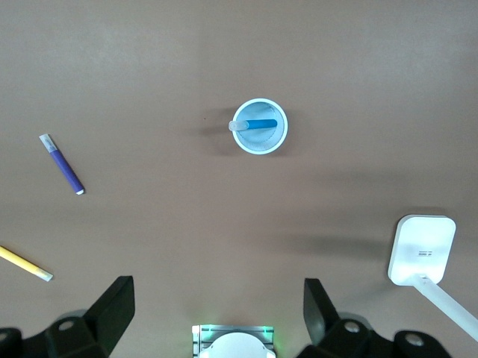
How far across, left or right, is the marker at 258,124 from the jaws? It's 4.4 cm to the right.
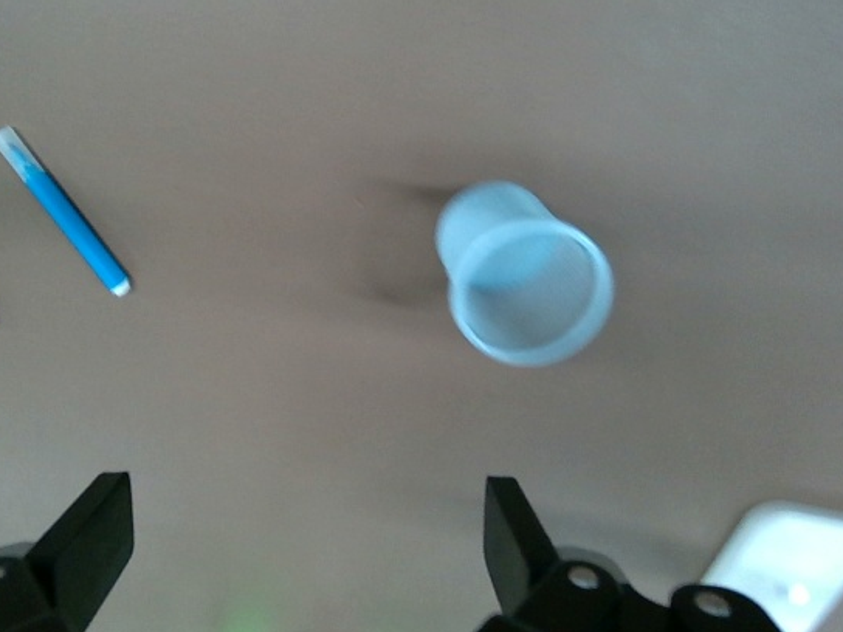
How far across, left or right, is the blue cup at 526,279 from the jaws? It's 13.7 cm to the right.
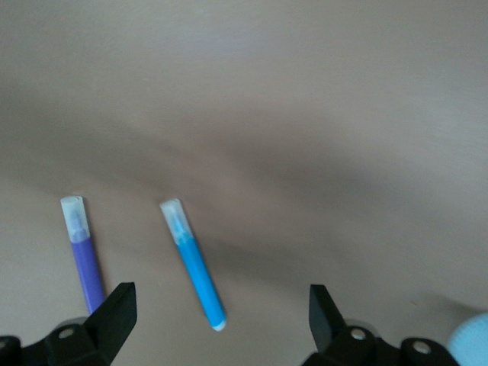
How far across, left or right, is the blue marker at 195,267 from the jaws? It's 3.1 cm to the left.
